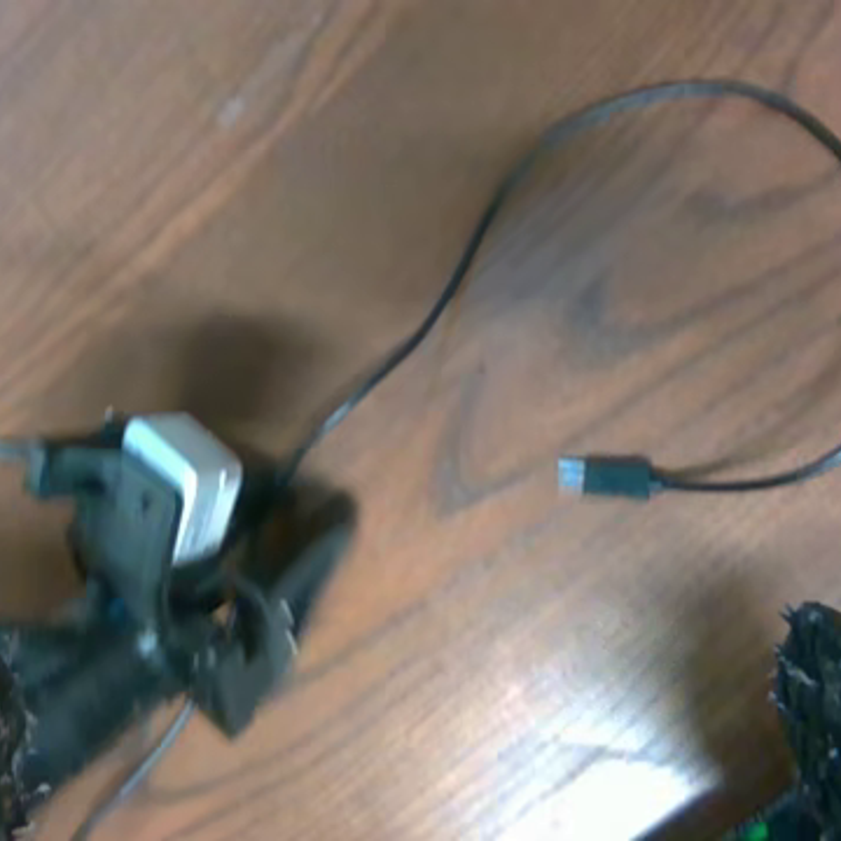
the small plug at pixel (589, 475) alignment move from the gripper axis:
right by 92 millimeters, then down by 92 millimeters
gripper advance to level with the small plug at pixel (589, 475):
224 millimeters
